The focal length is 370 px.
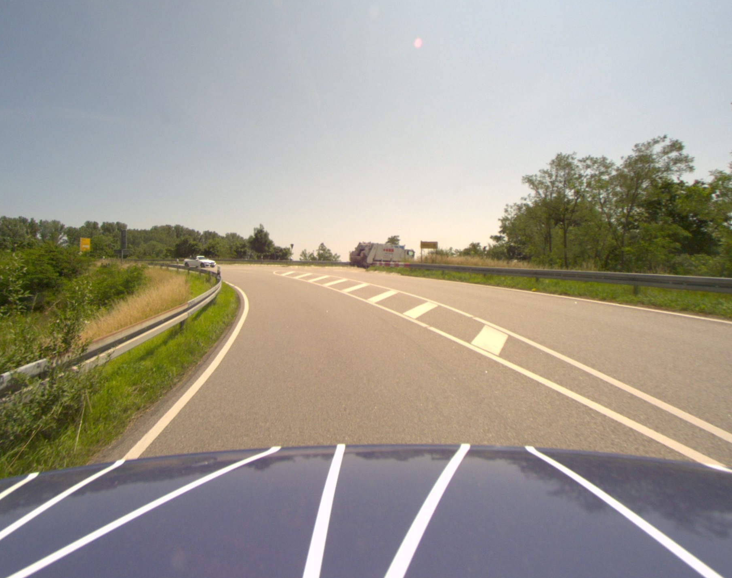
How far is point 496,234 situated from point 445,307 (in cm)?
3375

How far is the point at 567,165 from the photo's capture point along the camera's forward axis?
2079 cm

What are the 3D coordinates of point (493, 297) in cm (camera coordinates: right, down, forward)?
(437, 25, 1323)

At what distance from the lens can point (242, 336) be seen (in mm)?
7996

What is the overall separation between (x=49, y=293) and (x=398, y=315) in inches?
1419

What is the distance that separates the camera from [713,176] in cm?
1394

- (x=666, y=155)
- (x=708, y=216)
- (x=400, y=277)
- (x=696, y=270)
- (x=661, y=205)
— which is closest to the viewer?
(x=696, y=270)

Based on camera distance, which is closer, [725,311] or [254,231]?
[725,311]

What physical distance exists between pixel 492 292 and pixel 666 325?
266 inches

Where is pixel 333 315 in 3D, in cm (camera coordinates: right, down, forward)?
(-97, 71, 1054)

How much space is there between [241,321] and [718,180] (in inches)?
648

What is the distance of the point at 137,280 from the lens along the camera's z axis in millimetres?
23248

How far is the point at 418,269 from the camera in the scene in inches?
952

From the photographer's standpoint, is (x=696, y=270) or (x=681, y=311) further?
(x=696, y=270)

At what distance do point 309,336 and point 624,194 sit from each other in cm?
1870

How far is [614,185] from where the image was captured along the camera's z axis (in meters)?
18.6

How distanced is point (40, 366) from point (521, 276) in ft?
48.6

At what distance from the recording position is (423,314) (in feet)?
32.9

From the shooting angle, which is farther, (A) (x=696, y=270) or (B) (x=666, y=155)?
(B) (x=666, y=155)

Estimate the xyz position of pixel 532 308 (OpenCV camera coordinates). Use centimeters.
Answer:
(447, 50, 1043)

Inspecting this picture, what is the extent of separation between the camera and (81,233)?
2425 inches

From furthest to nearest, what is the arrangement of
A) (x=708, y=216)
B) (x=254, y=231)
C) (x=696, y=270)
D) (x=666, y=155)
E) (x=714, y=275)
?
1. (x=254, y=231)
2. (x=708, y=216)
3. (x=666, y=155)
4. (x=696, y=270)
5. (x=714, y=275)

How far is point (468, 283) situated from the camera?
1787 centimetres
